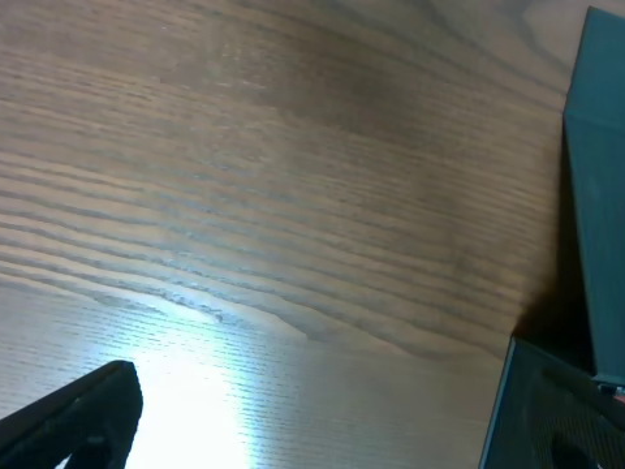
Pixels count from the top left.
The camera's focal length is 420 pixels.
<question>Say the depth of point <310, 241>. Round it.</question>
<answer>Around 28 cm.</answer>
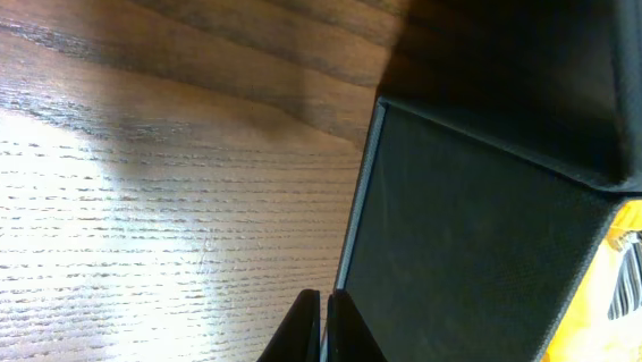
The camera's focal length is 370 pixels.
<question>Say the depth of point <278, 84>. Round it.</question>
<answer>Around 11 cm.</answer>
